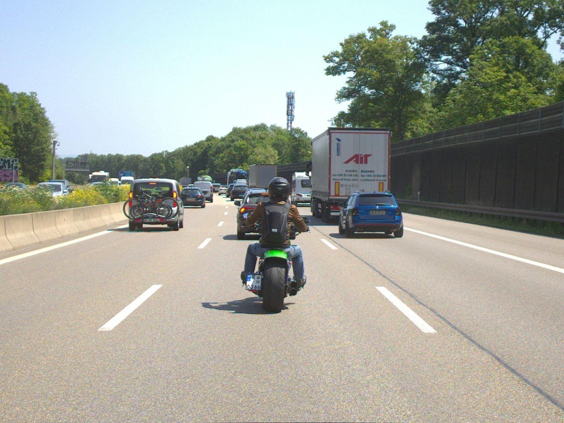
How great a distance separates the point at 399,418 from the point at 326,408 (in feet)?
2.16

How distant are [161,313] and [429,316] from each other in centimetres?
322

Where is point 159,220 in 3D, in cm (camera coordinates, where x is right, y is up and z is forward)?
(-412, -29, 4051)

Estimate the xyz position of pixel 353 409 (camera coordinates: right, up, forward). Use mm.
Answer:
(498, -1369, 8430)

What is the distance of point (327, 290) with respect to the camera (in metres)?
18.1

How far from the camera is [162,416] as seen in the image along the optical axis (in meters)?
8.01

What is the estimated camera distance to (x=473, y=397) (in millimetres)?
8823

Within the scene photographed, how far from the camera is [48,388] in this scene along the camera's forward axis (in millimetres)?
9156

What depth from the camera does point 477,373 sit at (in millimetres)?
10004

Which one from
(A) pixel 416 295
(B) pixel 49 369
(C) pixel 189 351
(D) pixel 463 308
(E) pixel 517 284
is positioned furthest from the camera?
(E) pixel 517 284

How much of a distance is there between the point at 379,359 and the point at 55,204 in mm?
27737

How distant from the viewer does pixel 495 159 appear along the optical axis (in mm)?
61810

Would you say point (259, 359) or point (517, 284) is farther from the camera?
point (517, 284)

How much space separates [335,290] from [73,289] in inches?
153

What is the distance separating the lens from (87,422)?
25.6 feet

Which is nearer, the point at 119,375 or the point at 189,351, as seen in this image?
the point at 119,375

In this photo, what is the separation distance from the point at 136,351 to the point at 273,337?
1.63 meters

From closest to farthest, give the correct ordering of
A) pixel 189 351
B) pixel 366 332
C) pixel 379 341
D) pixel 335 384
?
pixel 335 384 < pixel 189 351 < pixel 379 341 < pixel 366 332

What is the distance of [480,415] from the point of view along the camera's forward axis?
8.15m

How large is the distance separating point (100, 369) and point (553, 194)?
4141cm

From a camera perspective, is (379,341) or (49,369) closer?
(49,369)

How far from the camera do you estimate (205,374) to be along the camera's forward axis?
9882mm

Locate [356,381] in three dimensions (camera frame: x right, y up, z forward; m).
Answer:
(0.59, -1.35, 9.64)
